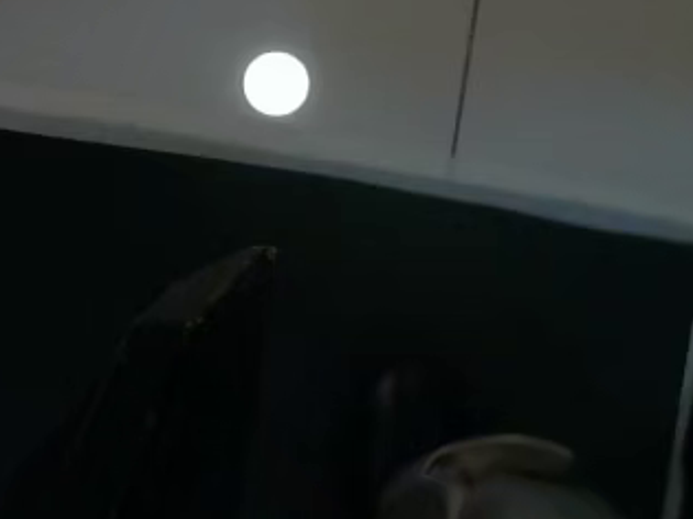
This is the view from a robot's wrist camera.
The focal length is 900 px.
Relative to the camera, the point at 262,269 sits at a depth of 12 cm.
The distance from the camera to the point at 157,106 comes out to 67 cm.
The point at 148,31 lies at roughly 66 cm from the camera.
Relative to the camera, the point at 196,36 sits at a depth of 67 cm.
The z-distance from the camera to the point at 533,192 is 67 cm.
